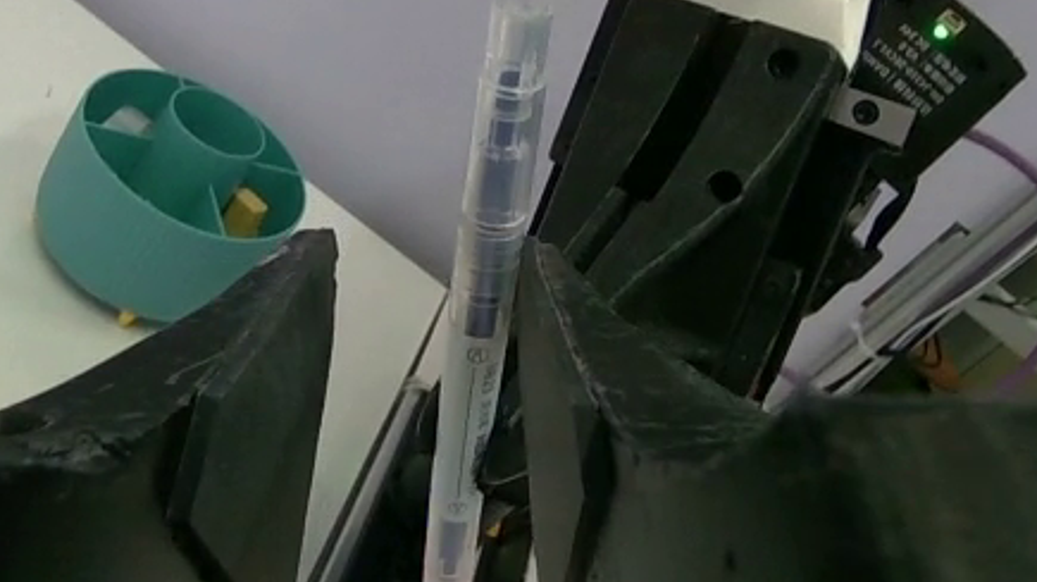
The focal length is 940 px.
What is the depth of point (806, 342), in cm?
79.5
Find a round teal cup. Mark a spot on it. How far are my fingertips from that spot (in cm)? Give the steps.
Where the fingertips would meet: at (419, 259), depth ≈ 14.9 cm
Round teal cup: at (153, 156), depth ≈ 53.8 cm
Ahead = object depth - fingertip depth = 53.8 - 14.9 = 38.9 cm
Right of the fingertips ≈ -16.9 cm
Down from the fingertips ≈ -1.5 cm
Straight-line distance = √(ahead² + right² + down²) = √(38.9² + (-16.9)² + (-1.5)²) = 42.4 cm
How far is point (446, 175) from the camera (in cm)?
81.5
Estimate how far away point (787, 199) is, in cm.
22.9
